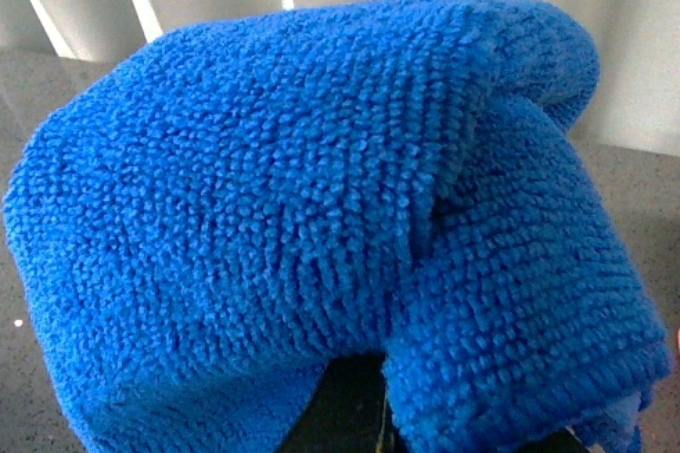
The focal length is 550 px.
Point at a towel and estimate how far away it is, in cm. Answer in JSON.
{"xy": [290, 191], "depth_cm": 7.0}
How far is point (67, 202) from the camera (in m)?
0.084
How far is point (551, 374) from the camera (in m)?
0.062
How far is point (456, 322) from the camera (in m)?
0.064
